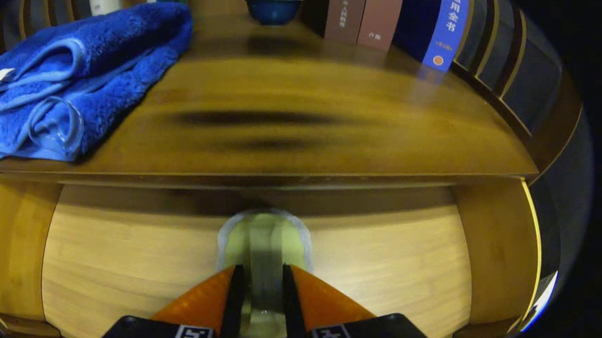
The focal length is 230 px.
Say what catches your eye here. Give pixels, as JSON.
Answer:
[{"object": "dark blue lidded bowl", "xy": [272, 3]}, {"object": "folded blue towel", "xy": [76, 78]}]

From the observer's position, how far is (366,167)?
0.315 ft

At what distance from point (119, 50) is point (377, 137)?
0.148 metres

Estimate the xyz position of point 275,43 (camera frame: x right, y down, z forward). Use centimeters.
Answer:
(-1.7, -13.0, 17.7)

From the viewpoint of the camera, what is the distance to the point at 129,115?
96 millimetres

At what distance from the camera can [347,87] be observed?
0.139 metres

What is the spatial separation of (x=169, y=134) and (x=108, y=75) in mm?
57

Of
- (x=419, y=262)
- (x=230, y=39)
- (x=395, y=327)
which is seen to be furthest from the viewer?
(x=230, y=39)

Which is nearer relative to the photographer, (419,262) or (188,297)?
(188,297)

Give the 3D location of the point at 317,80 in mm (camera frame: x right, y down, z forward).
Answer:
(12, -66, 140)

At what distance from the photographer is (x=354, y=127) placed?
0.372ft

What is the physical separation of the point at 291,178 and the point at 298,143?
0.021 metres

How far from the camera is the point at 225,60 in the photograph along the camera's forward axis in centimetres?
14.6

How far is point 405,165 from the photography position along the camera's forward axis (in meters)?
0.101

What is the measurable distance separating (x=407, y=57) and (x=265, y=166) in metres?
0.240

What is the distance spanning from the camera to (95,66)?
0.215ft

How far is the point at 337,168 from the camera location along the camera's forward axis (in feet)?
0.306

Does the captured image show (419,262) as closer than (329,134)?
No
